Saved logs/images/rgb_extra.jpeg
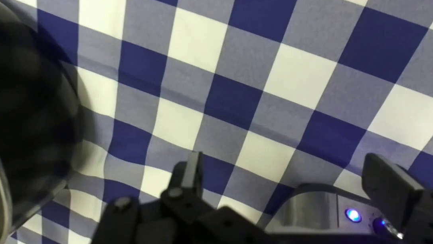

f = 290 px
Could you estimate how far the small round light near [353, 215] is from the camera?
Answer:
22.9 cm
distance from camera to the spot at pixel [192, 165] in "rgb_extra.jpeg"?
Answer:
13.9 cm
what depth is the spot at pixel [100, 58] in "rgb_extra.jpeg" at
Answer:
28.4 cm
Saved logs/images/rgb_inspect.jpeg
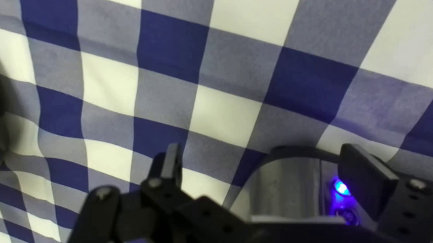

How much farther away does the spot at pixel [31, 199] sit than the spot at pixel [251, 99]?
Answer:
14.4 cm
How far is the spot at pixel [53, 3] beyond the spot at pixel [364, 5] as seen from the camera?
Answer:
3.9 cm
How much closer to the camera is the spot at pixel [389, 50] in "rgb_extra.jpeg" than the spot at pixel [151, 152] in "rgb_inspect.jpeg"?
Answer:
4.0 cm
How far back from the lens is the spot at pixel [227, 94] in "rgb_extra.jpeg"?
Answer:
26.1 cm
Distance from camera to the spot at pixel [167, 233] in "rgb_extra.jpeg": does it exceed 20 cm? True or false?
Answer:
false
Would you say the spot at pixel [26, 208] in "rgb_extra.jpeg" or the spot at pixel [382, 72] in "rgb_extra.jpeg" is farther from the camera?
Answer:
the spot at pixel [26, 208] in "rgb_extra.jpeg"
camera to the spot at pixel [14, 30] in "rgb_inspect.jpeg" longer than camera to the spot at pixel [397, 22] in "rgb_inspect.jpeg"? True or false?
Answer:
true
